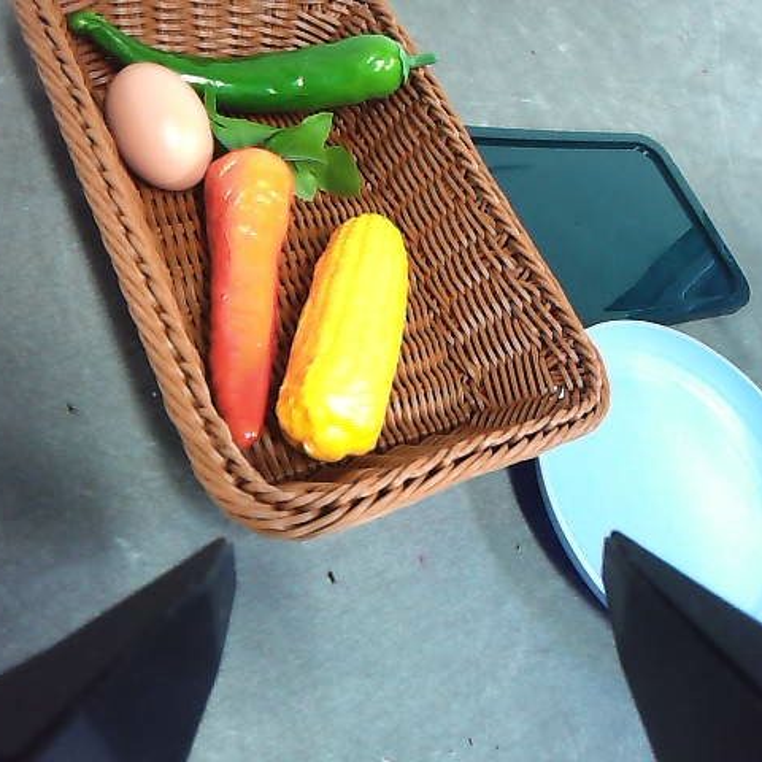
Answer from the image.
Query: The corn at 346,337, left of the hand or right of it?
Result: left
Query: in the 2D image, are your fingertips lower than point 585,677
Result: no
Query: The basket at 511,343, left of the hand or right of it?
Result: right
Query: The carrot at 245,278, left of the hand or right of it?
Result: left
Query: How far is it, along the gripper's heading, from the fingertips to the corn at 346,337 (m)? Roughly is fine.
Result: 0.18 m
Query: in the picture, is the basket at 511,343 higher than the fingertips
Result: yes
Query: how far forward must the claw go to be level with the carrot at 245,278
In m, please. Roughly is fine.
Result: 0.20 m
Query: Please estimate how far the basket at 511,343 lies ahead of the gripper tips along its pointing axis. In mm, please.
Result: 241 mm
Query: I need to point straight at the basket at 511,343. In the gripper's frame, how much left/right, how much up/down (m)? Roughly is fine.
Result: right 0.04 m, down 0.04 m
